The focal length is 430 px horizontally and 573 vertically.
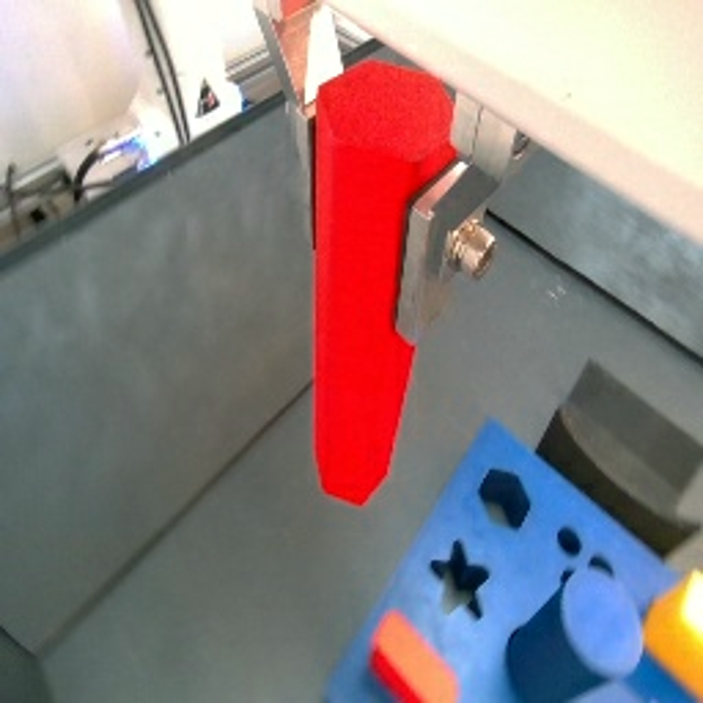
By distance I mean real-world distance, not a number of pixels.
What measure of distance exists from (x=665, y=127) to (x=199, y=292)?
0.397 m

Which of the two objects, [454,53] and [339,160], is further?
[339,160]

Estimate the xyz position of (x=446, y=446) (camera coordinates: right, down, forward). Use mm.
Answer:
(107, 71, 444)

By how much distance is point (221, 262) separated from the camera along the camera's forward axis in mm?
423

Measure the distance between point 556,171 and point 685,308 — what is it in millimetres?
198

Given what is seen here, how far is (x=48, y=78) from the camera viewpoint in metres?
0.670

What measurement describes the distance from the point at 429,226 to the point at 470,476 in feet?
0.952

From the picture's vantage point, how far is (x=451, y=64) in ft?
0.257

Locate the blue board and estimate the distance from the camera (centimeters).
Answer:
(523, 553), 34.1 centimeters

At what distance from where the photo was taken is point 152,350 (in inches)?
15.41

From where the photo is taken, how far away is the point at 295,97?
0.126m

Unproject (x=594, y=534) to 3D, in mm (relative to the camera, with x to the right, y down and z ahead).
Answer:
(205, 110, 348)

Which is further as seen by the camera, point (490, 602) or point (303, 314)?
point (303, 314)

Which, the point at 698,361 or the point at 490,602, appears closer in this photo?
the point at 490,602

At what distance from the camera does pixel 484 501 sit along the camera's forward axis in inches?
16.05

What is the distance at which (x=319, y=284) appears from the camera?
162 millimetres

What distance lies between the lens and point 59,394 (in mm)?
355

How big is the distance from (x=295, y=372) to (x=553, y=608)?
0.299 meters
